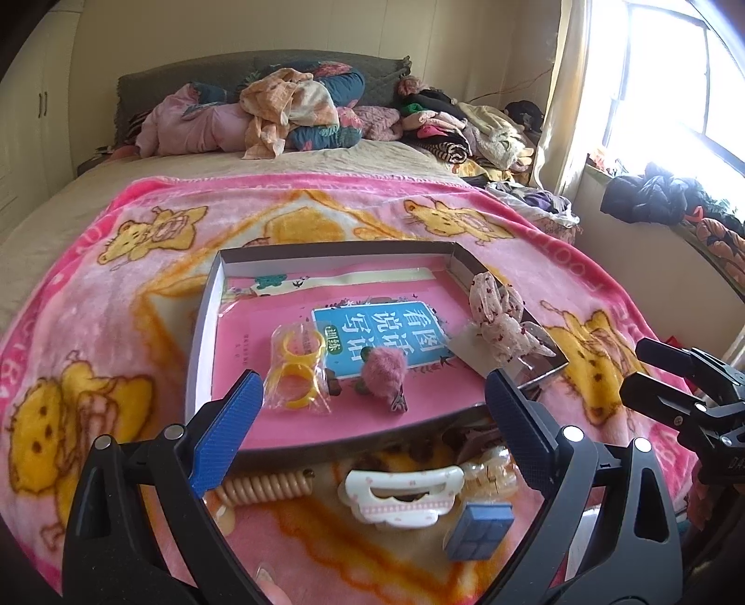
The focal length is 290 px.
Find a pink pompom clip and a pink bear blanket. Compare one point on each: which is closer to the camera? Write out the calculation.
Pink pompom clip: at (384, 368), depth ≈ 19.3 cm
Pink bear blanket: at (139, 260), depth ≈ 30.7 cm
Comparison: 19.3 < 30.7
Answer: pink pompom clip
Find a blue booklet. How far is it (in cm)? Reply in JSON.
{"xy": [382, 330], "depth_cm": 26.7}
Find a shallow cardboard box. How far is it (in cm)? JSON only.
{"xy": [199, 335], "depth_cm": 19.2}
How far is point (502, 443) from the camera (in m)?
0.173
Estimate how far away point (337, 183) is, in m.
0.627
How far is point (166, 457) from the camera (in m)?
0.052
